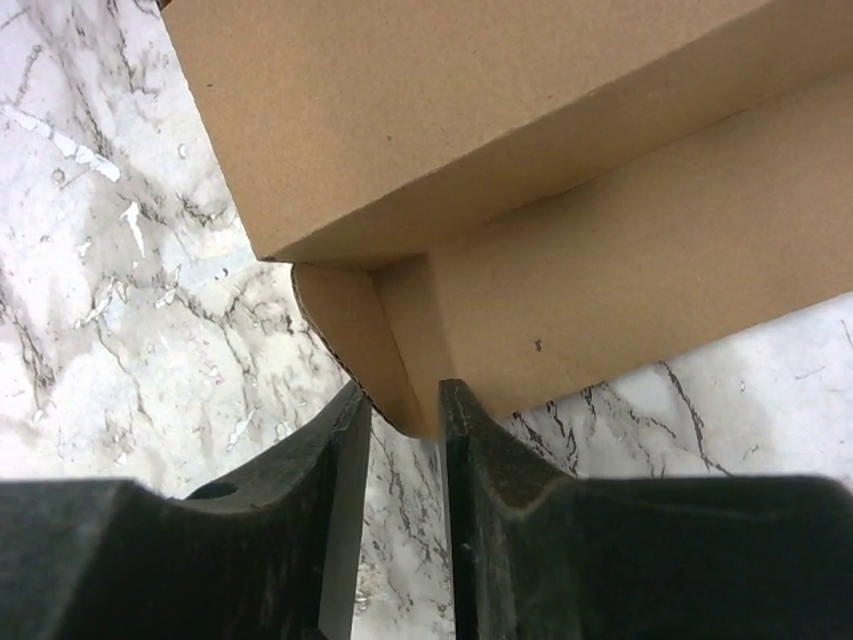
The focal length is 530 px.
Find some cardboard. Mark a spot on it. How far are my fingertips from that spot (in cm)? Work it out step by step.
Where the fingertips would meet: pixel (404, 387), depth ≈ 14.9 cm
Cardboard: pixel (717, 234), depth ≈ 14.4 cm
Forward = object depth − fingertip depth = 14.4 − 14.9 = -0.5 cm
Right of the fingertips ≈ 8.7 cm
Down from the fingertips ≈ -4.3 cm
Straight-line distance = √(forward² + right² + down²) = √((-0.5)² + 8.7² + (-4.3)²) = 9.7 cm
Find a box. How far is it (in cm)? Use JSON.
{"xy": [383, 132], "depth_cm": 10.3}
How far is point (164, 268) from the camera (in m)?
0.193
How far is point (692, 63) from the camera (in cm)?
9.7
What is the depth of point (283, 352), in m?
0.182
